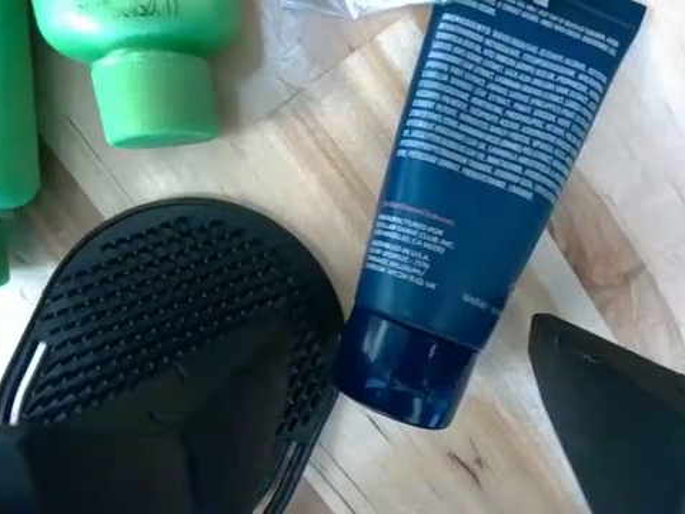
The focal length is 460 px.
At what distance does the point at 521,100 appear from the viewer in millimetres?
95

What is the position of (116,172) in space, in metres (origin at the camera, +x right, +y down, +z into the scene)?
(-0.056, -0.021, 0.117)

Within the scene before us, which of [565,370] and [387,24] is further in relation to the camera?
[387,24]

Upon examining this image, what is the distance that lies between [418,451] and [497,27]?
4.14 inches

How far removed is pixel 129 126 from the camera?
95 mm

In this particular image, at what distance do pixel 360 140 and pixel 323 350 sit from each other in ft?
0.173

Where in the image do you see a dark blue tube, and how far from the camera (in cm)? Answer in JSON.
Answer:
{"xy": [483, 186], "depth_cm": 9.4}

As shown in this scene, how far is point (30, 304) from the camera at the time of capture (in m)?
0.124

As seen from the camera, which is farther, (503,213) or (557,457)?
(557,457)

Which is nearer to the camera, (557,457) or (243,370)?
(243,370)

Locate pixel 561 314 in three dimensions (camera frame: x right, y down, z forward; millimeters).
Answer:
(57, 15, 116)

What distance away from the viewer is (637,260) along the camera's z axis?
11.3 cm

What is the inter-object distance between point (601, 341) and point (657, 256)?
44mm

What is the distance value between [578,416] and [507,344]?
0.121 ft

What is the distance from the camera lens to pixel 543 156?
0.096 metres

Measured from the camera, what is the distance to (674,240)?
111 mm

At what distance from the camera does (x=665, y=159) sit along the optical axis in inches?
4.28

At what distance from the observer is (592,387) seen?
3.03 inches
